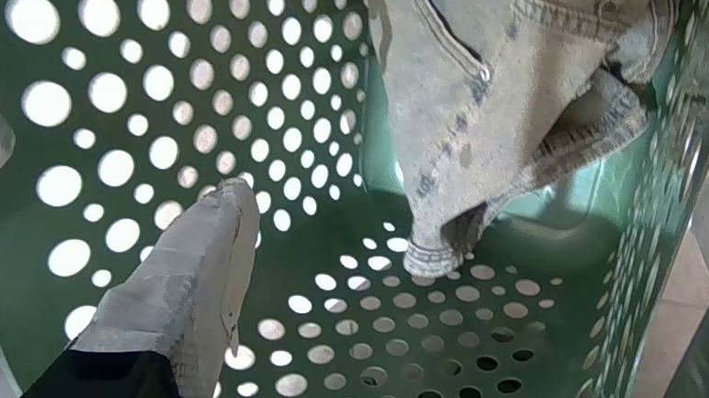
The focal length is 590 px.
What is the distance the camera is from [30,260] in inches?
11.82

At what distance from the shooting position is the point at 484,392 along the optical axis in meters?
0.342

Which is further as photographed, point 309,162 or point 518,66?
point 309,162

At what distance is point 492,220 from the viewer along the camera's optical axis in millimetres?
477

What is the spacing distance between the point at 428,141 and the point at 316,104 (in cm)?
10.0

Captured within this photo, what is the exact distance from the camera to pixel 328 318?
1.332ft

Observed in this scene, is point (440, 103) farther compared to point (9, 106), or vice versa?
point (440, 103)

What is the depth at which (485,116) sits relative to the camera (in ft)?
1.150

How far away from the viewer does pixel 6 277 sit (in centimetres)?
29.4

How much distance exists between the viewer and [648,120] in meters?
0.361

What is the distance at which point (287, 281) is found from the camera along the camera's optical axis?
424 mm

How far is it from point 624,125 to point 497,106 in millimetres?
84

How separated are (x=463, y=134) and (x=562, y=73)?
7.2 centimetres

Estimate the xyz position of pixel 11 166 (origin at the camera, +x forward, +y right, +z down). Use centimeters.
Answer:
(28.0, -14.8, -1.4)

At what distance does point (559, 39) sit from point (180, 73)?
0.205 metres

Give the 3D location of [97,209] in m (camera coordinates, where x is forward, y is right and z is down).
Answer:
(0.320, -0.129, 0.006)
